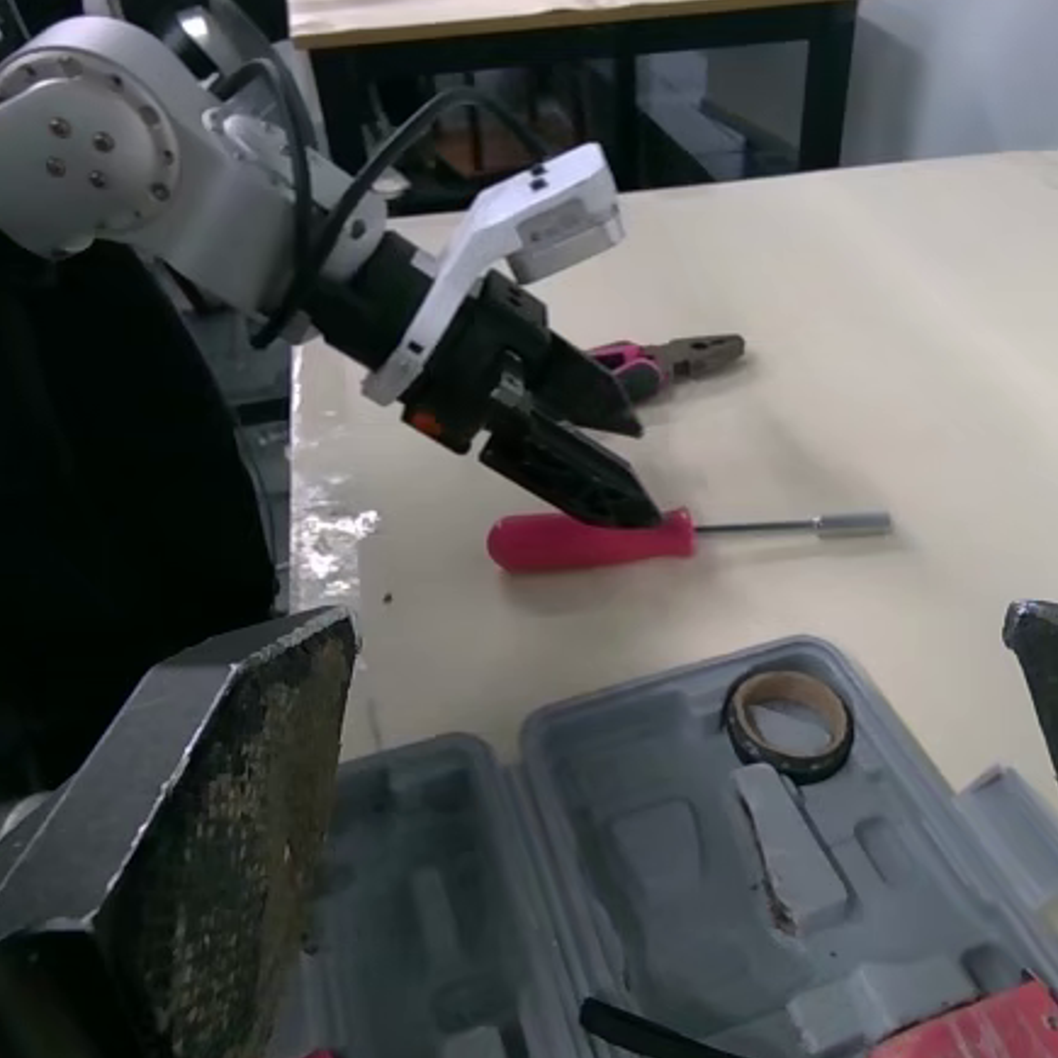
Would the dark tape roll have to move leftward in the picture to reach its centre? Yes.
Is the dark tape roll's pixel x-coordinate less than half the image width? No.
